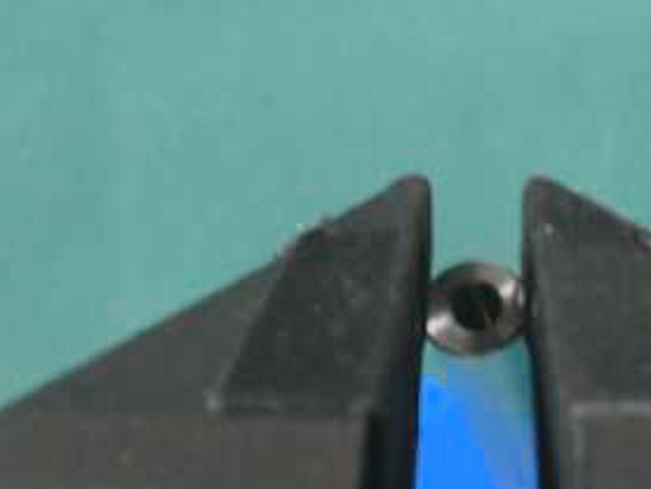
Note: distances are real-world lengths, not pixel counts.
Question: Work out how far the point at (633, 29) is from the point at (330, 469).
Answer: approx. 25 cm

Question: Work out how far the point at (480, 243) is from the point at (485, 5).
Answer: approx. 6 cm

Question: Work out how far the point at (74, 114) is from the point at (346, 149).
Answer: approx. 6 cm

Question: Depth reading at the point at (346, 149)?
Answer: approx. 32 cm

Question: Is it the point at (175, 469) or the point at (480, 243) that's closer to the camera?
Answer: the point at (175, 469)

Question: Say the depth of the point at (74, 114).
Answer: approx. 33 cm

